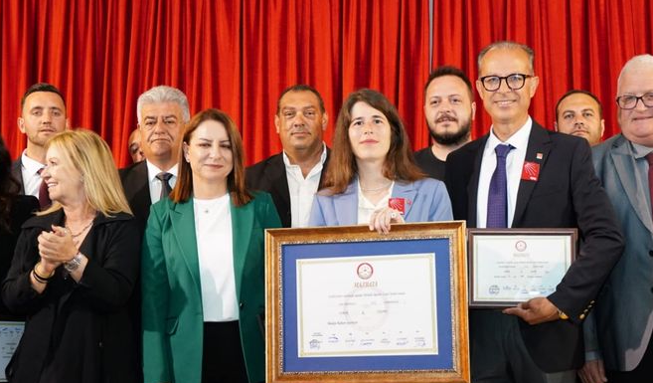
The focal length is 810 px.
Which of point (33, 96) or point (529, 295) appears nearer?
point (529, 295)

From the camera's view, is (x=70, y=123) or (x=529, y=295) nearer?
(x=529, y=295)

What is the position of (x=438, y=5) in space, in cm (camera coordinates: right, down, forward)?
(74, -122, 533)

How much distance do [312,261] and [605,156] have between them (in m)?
1.36

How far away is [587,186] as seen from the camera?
2903mm

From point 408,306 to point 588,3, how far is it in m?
3.30

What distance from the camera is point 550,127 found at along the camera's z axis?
5159 mm

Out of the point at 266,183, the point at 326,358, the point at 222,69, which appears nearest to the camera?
the point at 326,358

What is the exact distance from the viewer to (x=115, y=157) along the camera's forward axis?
18.2 ft

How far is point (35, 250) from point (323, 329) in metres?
1.24

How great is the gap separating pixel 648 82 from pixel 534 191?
0.85 metres

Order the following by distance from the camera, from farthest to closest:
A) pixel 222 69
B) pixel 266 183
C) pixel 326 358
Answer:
pixel 222 69
pixel 266 183
pixel 326 358

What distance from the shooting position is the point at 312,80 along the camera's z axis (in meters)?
5.48

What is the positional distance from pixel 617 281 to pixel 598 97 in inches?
89.5

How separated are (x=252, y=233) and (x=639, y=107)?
1645 mm

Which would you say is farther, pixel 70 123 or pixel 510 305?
pixel 70 123

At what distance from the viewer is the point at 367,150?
115 inches

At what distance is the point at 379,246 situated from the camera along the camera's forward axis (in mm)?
2719

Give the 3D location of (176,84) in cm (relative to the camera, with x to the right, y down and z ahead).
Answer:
(-103, -73, 561)

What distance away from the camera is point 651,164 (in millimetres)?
3250

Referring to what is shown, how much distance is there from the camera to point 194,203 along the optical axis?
3.22 m

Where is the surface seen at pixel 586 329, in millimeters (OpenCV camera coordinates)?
(990, 525, 3066)

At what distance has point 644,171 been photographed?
3244mm
